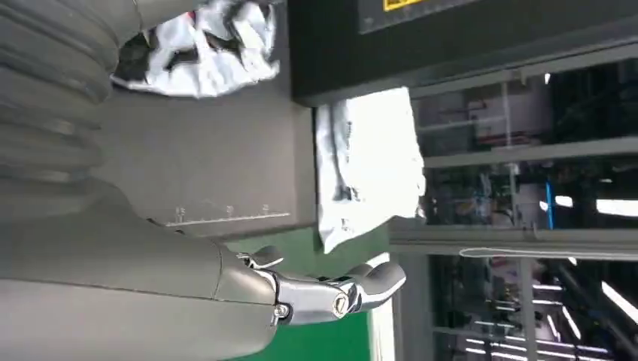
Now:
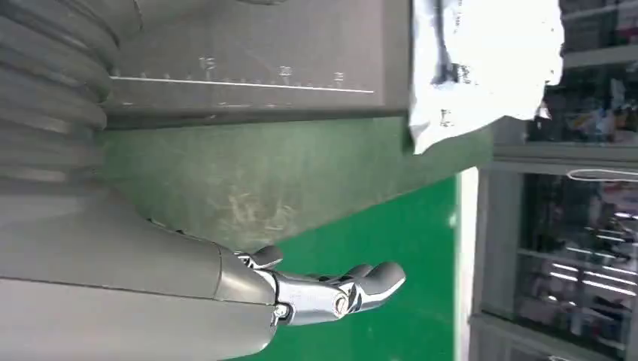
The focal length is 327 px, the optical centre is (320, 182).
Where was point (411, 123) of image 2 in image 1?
[320, 229]
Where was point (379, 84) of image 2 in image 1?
[293, 208]
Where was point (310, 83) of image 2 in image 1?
[246, 214]
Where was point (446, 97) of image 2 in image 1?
[344, 209]
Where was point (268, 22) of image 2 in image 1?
[219, 179]
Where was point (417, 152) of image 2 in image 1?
[326, 252]
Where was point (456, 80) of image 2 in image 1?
[350, 198]
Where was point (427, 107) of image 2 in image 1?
[331, 216]
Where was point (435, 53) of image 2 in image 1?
[334, 178]
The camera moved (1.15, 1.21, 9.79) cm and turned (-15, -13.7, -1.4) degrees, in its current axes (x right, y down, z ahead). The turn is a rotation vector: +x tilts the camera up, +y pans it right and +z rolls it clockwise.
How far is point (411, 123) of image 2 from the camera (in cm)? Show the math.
In image 1: (320, 229)
Lens distortion: small
Without the rotation = (320, 229) rotated by (15, 13.7, 1.4) degrees = (400, 144)
Shift in y = 144 - 123 = 21 px
Pixels from centre = 144 - 182 = -38 px
Depth = (focal length × move down - pixels from centre × move ahead) / shift = (327 × 1.21 - (-38) × 9.79) / 21 = (395.67 - (-372.02)) / 21 = 767.69 / 21 = 36.6 cm
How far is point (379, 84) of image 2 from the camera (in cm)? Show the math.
In image 1: (293, 208)
Lens distortion: small
Without the rotation = (293, 208) rotated by (15, 13.7, 1.4) degrees = (373, 121)
Shift in y = 121 - 84 = 37 px
Pixels from centre = 121 - 182 = -61 px
Depth = (focal length × move down - pixels from centre × move ahead) / shift = (327 × 1.21 - (-61) × 9.79) / 37 = (395.67 - (-597.19)) / 37 = 992.86 / 37 = 26.8 cm
